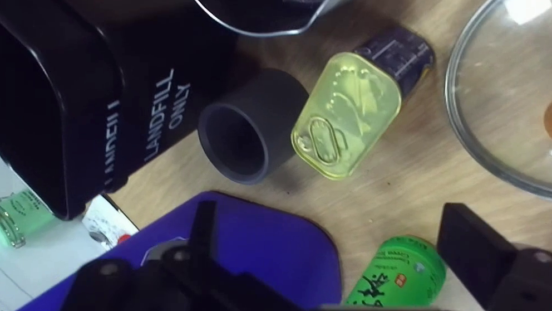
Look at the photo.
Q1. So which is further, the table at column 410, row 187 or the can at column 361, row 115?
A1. table

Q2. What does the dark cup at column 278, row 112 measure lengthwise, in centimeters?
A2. 12.0

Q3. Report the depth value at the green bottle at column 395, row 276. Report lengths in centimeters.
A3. 35.1

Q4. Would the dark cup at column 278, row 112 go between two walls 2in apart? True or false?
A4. false

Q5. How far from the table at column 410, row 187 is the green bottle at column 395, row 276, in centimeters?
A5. 8.0

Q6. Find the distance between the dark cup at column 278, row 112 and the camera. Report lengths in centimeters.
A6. 36.7

